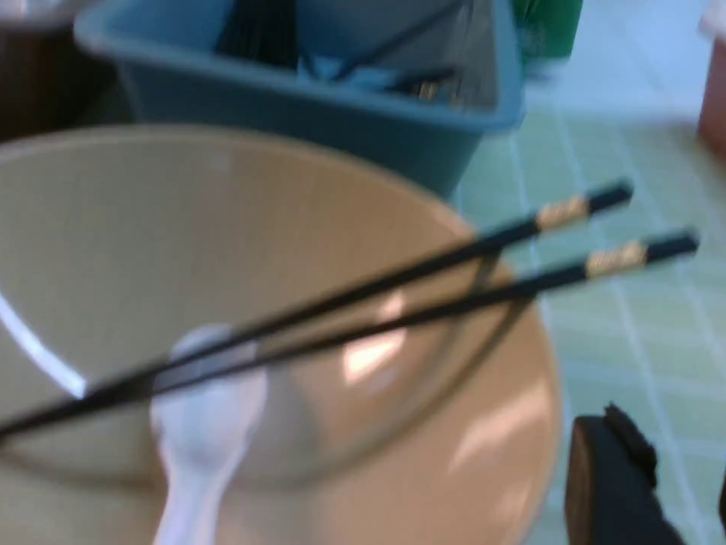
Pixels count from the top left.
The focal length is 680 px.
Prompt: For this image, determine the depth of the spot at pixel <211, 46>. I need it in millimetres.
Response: ~511 mm

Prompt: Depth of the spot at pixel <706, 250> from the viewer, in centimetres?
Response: ~44.5 cm

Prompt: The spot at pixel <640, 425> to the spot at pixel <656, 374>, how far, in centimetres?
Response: ~4.0 cm

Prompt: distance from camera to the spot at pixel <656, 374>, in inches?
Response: ~13.5 in

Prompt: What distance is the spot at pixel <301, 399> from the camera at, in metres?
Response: ~0.286 m

